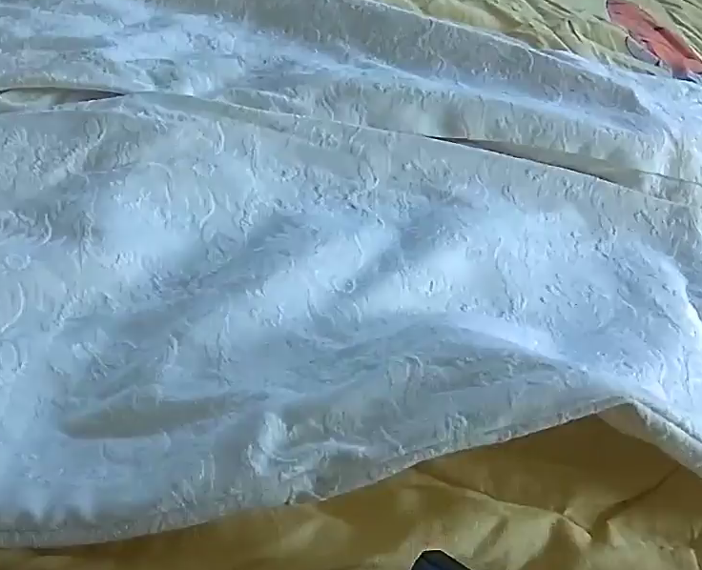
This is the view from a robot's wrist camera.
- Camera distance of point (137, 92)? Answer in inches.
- The depth is 11 in.
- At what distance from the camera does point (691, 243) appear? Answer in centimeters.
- Roughly 31 cm from the viewpoint.
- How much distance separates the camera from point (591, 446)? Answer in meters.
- Maybe 0.20 m.
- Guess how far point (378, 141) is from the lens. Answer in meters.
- Point (378, 141) sits about 0.31 m away.
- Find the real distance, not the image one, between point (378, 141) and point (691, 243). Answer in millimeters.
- Somewhere around 156 mm.
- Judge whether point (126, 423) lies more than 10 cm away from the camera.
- yes
